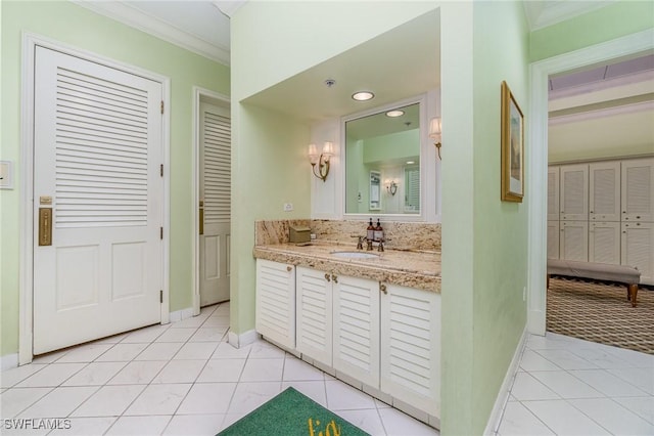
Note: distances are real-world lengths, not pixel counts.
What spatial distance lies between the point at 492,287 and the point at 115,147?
306 centimetres

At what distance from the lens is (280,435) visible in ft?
4.69

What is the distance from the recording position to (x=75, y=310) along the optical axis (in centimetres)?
232

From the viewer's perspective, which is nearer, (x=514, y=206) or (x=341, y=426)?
(x=341, y=426)

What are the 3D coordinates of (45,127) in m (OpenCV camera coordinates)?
(-2.12, -0.68, 2.15)

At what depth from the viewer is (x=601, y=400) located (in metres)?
1.71

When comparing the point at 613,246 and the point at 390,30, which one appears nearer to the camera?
the point at 390,30

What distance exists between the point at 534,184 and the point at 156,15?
373 centimetres

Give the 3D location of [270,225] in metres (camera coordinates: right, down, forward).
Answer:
(-0.51, 0.07, 2.58)

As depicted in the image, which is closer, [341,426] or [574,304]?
[341,426]

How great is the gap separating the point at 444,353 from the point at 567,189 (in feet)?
16.3

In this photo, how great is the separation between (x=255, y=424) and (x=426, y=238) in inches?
63.3

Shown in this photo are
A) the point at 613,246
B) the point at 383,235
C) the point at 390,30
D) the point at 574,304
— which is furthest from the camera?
the point at 613,246

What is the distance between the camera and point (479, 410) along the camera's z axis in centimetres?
131

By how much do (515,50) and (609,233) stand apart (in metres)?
4.09

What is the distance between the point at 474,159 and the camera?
120 centimetres

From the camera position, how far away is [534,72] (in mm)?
2531

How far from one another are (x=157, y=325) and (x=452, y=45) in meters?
3.22

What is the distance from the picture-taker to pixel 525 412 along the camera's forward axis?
161 centimetres

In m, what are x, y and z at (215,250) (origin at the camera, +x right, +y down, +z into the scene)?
(-1.32, 0.38, 3.38)

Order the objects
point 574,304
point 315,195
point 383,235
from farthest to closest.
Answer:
point 574,304 → point 315,195 → point 383,235

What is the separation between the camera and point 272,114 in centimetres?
260

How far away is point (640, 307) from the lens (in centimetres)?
332
